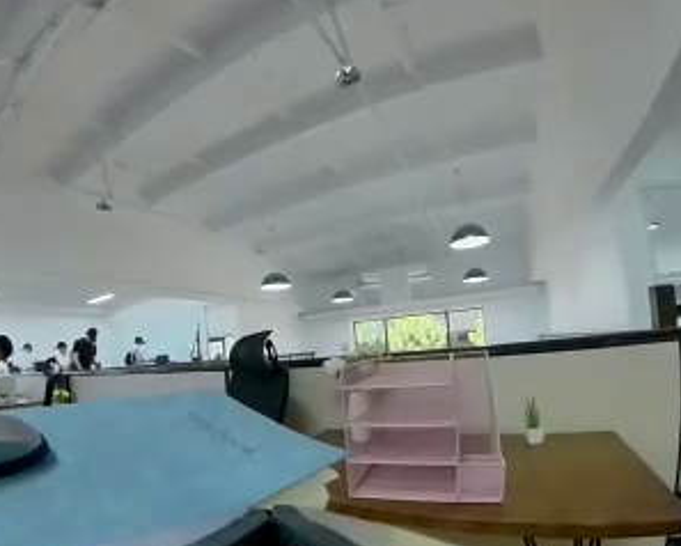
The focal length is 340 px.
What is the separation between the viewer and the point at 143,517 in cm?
10.5

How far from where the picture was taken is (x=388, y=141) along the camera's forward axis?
4.51 meters

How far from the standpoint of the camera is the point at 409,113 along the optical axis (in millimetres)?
3998

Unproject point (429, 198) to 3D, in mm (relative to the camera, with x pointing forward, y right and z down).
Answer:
(5801, 1478, -1238)

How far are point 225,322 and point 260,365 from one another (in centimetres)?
479.1

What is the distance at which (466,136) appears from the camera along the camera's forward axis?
448.0 centimetres

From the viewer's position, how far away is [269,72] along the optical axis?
10.395ft

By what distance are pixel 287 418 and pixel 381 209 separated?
16.376ft

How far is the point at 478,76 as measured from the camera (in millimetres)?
3461

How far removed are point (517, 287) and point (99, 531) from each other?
23.064 feet

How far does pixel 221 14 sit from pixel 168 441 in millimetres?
3200

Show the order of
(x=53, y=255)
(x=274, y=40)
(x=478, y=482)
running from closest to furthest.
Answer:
(x=478, y=482) < (x=274, y=40) < (x=53, y=255)

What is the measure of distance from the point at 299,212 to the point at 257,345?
14.957 feet

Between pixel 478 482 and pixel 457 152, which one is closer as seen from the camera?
pixel 478 482

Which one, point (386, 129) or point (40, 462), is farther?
point (386, 129)

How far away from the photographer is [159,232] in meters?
5.17

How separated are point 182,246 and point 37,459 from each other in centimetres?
587.7

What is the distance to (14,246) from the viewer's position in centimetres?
354.4

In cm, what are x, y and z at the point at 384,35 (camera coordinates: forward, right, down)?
(290.6, 43.8, -211.6)

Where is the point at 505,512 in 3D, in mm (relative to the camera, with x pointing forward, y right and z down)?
(521, 318, 417)

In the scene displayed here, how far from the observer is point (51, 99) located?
250.4 centimetres

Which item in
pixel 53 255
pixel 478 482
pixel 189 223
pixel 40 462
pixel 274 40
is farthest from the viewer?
pixel 189 223

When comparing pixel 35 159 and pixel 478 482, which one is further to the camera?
pixel 35 159
